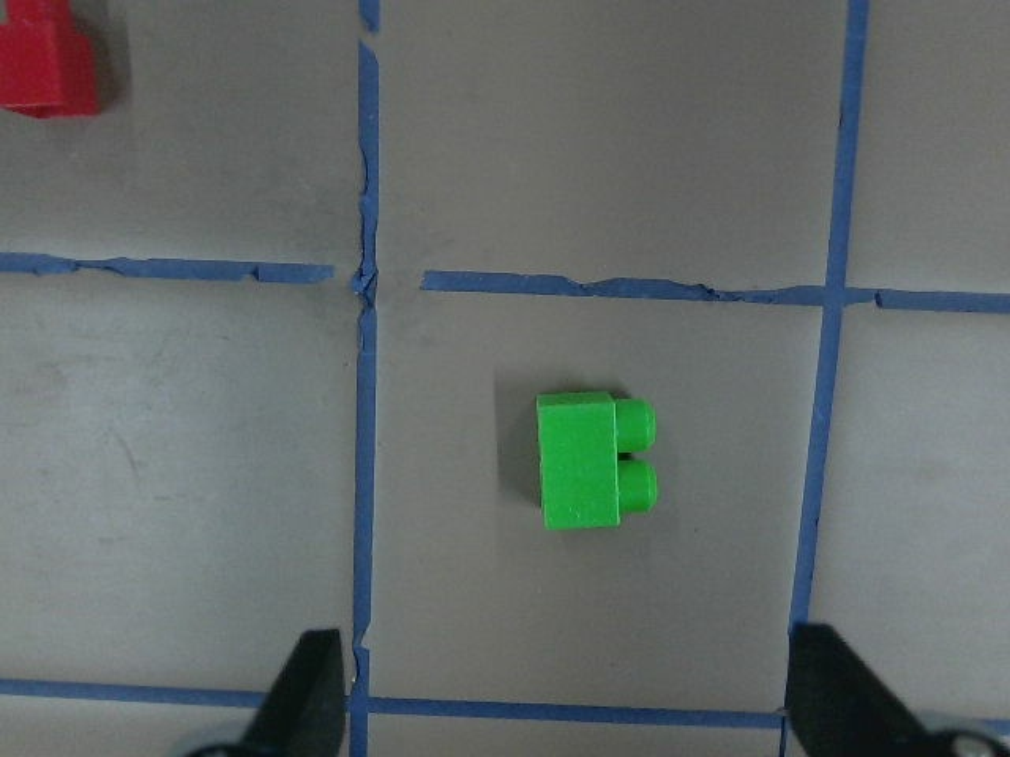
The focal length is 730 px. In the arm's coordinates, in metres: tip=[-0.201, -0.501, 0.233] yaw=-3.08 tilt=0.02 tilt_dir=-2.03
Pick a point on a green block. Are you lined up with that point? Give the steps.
Green block: pixel (584, 426)
Going straight down, the gripper lands at: (531, 451)
Offset right in the image: about 0.025 m
Offset up in the image: about 0.017 m
Image right, in the arm's axes = (cos(yaw), sin(yaw)) = (cos(-3.08), sin(-3.08)) = (-0.998, -0.062)
Image up, in the arm's axes = (-sin(yaw), cos(yaw)) = (0.062, -0.998)
Move = offset right * image right + offset up * image up = 0.025 * (-0.998, -0.062) + 0.017 * (0.062, -0.998) = (-0.024, -0.019) m
Goal = tip + move = (-0.201, -0.501) + (-0.024, -0.019) = (-0.225, -0.520) m
Length of the move = sqrt((-0.024)^2 + (-0.019)^2) = 0.031 m
Lined up (within 0.02 m)? 0.031 >= 0.02, so no
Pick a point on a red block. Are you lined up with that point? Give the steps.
Red block: pixel (48, 59)
Going straight down, the gripper lands at: (531, 451)
Offset right in the image: about -0.216 m
Offset up in the image: about 0.193 m
Image right, in the arm's axes = (cos(yaw), sin(yaw)) = (cos(-3.08), sin(-3.08)) = (-0.998, -0.062)
Image up, in the arm's axes = (-sin(yaw), cos(yaw)) = (0.062, -0.998)
Move = offset right * image right + offset up * image up = -0.216 * (-0.998, -0.062) + 0.193 * (0.062, -0.998) = (0.228, -0.179) m
Goal = tip + move = (-0.201, -0.501) + (0.228, -0.179) = (0.027, -0.680) m
Length of the move = sqrt(0.228^2 + (-0.179)^2) = 0.290 m
Lined up (within 0.02 m)? 0.290 >= 0.02, so no
